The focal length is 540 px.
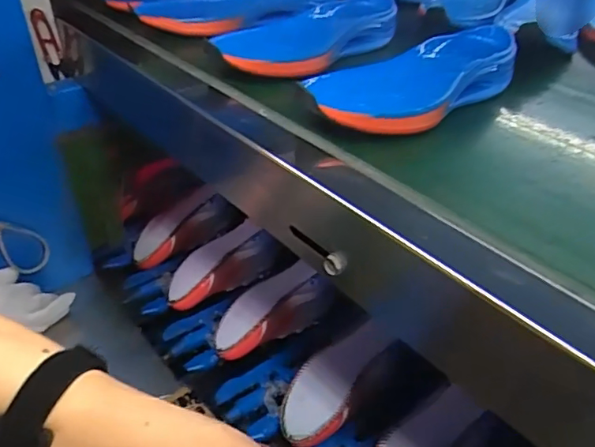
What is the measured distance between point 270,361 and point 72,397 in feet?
1.673

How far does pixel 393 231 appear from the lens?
331 millimetres

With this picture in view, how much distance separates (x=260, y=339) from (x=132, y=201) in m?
0.374

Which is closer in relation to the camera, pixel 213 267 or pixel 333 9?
pixel 333 9

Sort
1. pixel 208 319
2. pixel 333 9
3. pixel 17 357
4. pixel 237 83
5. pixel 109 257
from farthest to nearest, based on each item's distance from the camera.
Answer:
pixel 109 257 → pixel 208 319 → pixel 333 9 → pixel 237 83 → pixel 17 357

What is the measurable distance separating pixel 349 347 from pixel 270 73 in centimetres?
36.7

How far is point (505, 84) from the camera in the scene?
52.3cm

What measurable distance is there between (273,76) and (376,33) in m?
0.158

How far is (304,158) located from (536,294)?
0.209m

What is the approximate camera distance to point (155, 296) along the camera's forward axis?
85.4 centimetres

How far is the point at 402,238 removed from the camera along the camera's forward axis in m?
0.328

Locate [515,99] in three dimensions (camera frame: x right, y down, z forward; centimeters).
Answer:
(21.4, -12.1, 52.5)

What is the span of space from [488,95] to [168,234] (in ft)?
1.947

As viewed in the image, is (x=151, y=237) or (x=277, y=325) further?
(x=151, y=237)

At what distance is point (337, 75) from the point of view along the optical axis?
0.482 metres

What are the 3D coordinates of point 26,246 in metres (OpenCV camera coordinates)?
(-0.381, 0.033, 0.753)

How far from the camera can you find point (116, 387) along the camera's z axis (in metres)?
0.292

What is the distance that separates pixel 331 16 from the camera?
2.055 feet

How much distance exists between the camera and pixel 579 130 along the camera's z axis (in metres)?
0.517

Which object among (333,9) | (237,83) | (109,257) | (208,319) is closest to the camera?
(237,83)

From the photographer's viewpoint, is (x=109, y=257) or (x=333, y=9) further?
(x=109, y=257)

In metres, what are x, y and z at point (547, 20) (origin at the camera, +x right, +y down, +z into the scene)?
(0.337, -0.274, 0.722)

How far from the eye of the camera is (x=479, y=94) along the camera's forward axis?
1.647ft
